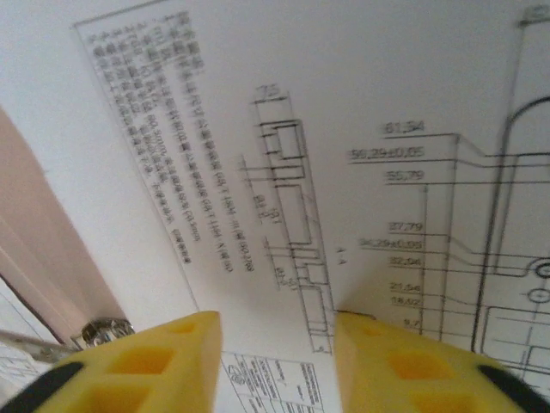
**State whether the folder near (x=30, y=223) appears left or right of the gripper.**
Left, judging by the image.

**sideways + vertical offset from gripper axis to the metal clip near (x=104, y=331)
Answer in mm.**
Go 73 mm to the left and 39 mm down.

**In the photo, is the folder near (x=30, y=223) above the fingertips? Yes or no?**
Yes.

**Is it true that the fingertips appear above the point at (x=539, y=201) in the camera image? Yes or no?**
No.

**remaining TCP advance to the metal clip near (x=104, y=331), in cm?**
Looks like 3.4 cm.

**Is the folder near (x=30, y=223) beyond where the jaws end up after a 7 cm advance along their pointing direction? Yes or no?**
No.

